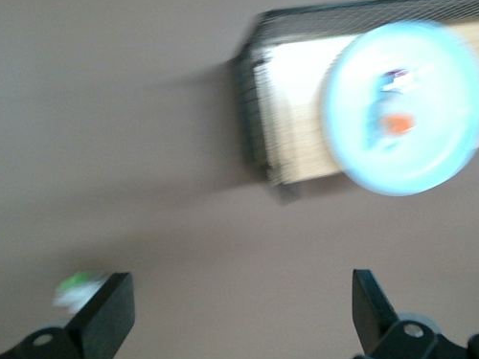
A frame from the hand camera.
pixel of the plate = [437, 145]
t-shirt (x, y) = t-shirt not found
